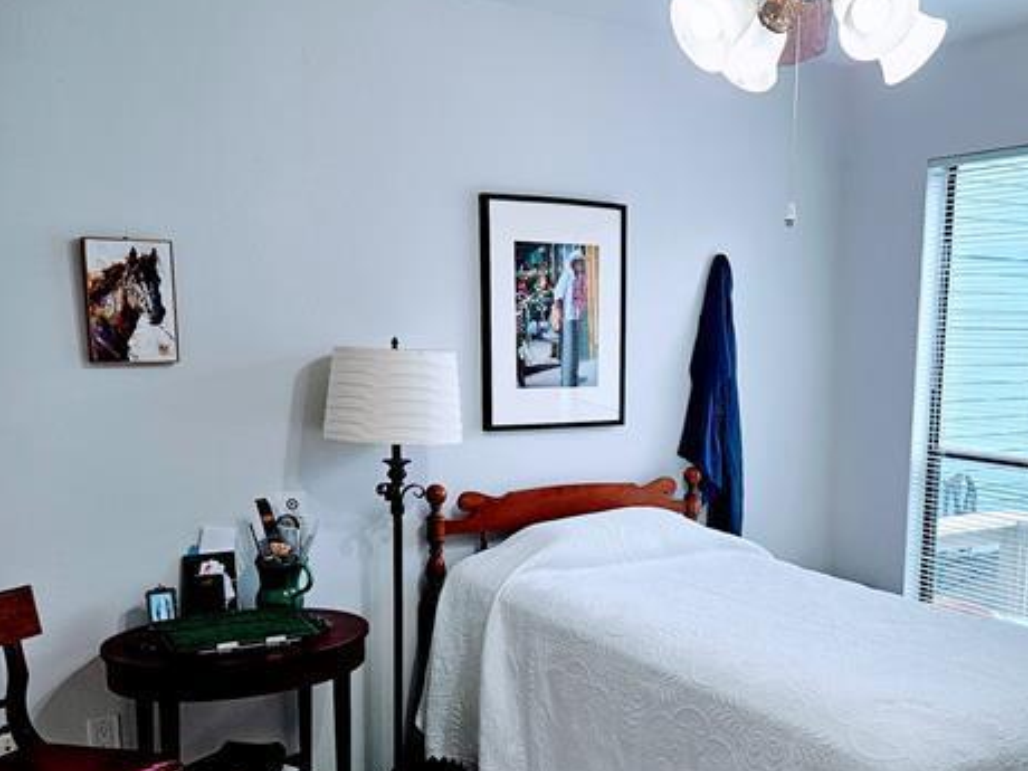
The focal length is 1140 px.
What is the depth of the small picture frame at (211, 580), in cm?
307.4
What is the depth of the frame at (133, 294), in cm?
294.8
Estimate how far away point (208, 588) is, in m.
3.051
